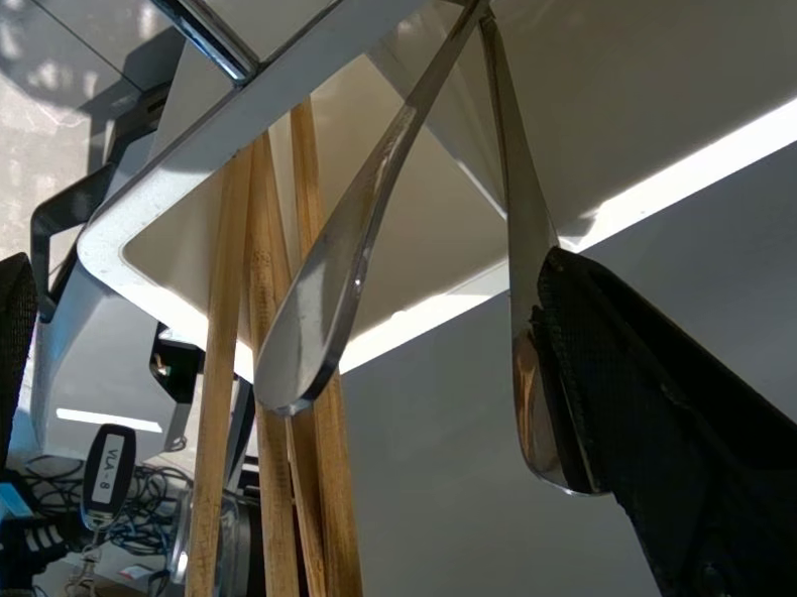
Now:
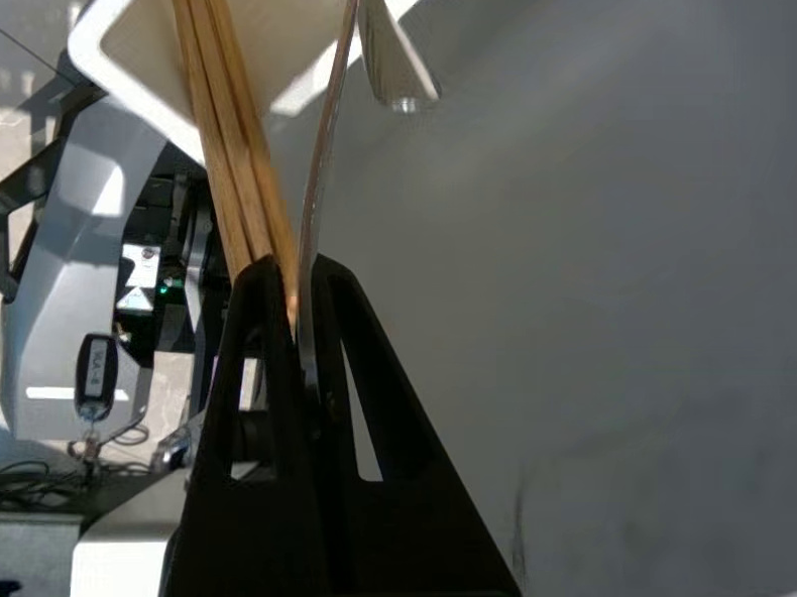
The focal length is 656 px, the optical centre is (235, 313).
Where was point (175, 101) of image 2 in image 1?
[194, 296]
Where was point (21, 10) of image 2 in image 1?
[89, 7]
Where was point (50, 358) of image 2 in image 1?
[82, 383]
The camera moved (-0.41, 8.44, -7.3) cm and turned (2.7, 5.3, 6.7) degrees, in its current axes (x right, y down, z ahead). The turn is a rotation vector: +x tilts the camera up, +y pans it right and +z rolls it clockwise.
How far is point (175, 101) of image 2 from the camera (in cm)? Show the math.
In image 1: (194, 296)
Lens distortion: small
With the camera's turn undone = (194, 296) rotated by (-2.7, -5.3, -6.7) degrees = (133, 335)
Parallax in y = 335 - 101 = 234 px
Pixels from centre = 335 - 313 = 22 px
Depth = (focal length * move down - pixels from centre * move ahead) / parallax = (656 * 8.44 - 22 * (-7.3)) / 234 = (5536.64 - (-160.6)) / 234 = 5697.24 / 234 = 24.3 cm
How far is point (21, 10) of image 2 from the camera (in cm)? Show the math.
In image 1: (89, 7)
Lens distortion: small
With the camera's turn undone = (89, 7) rotated by (-2.7, -5.3, -6.7) degrees = (-6, 59)
Parallax in y = 59 - 10 = 49 px
Pixels from centre = 59 - 313 = -254 px
Depth = (focal length * move down - pixels from centre * move ahead) / parallax = (656 * 8.44 - (-254) * (-7.3)) / 49 = (5536.64 - 1854.2) / 49 = 3682.44 / 49 = 75.2 cm
